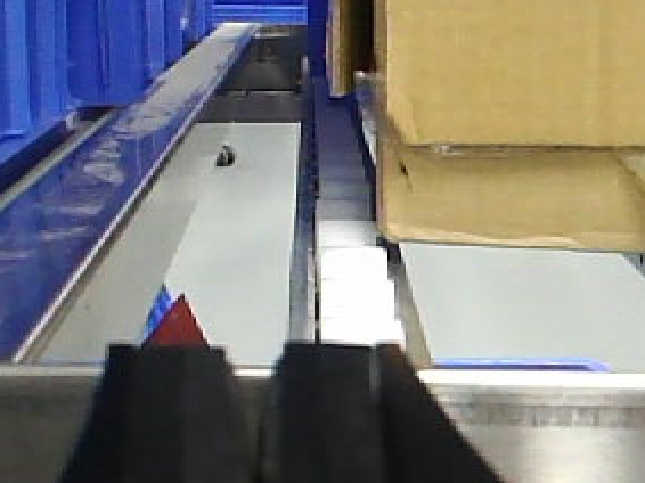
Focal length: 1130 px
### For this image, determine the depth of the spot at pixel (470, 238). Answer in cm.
about 38.1 cm

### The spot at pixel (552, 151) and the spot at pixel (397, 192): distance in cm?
about 5.2 cm

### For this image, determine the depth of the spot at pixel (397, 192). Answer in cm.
about 38.0 cm

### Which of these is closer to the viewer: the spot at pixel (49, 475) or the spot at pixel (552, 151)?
the spot at pixel (49, 475)

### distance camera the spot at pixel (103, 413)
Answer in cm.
about 10.1 cm

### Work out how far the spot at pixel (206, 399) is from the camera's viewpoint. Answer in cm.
about 10.3 cm

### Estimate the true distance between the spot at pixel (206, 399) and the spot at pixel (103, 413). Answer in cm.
about 0.9 cm

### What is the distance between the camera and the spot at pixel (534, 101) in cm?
about 35.8 cm

